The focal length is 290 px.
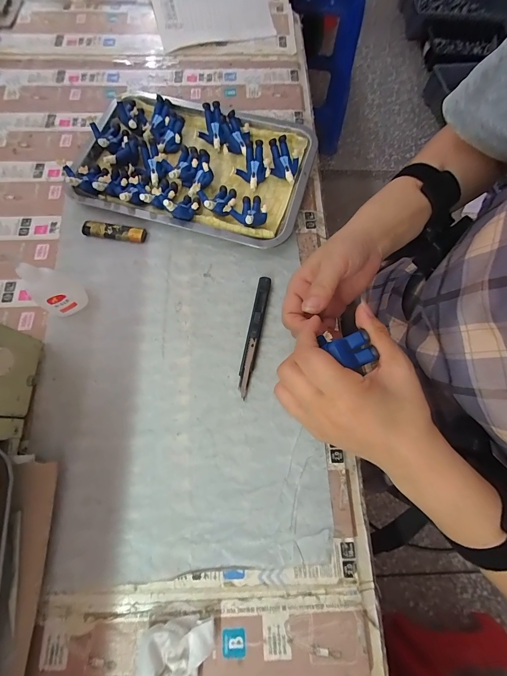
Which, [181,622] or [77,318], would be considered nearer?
[181,622]

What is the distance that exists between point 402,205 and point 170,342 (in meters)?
0.28

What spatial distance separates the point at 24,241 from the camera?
37.5 centimetres

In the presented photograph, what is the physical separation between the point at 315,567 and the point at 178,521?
0.441ft

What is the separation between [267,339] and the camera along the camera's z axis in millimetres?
336

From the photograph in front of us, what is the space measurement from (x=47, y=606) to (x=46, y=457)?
0.417 feet

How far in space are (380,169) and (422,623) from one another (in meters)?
1.67

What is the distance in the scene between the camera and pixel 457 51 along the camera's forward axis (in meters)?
1.53

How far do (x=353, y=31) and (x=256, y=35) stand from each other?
87.9 centimetres

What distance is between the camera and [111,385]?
0.32 m

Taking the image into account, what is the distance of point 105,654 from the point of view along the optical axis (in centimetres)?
24.7

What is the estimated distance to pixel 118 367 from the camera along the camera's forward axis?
0.33 m

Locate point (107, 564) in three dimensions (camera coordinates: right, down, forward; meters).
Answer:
(-0.135, 0.210, 0.267)

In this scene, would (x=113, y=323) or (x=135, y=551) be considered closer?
(x=135, y=551)

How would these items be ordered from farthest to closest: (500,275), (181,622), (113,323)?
(113,323) > (181,622) > (500,275)

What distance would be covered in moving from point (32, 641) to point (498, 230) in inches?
19.28

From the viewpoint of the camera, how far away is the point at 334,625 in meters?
0.25

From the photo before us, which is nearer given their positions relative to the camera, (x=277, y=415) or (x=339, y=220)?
(x=277, y=415)

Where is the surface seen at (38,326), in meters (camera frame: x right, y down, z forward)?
(-0.253, -0.013, 0.340)

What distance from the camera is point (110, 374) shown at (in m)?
0.33

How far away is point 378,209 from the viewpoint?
0.27m

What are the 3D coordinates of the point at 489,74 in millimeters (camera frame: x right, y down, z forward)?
(175, -196, 214)

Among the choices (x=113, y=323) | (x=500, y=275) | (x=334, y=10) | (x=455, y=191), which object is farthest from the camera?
(x=334, y=10)
